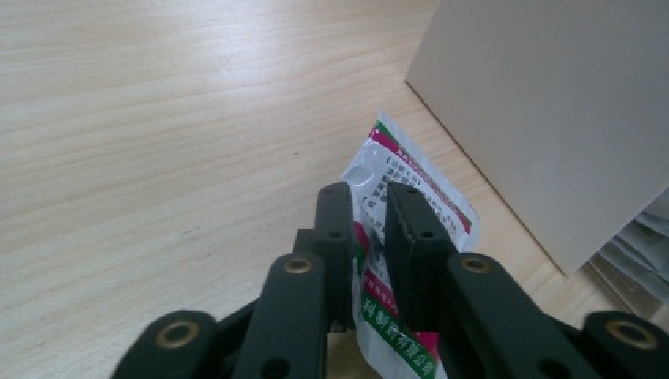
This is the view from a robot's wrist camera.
- Find the box and give the pixel. (Use 'N/A' if it's out of view.)
- (554, 119)
- Do you have the table in sight? Answer yes or no.
- Yes
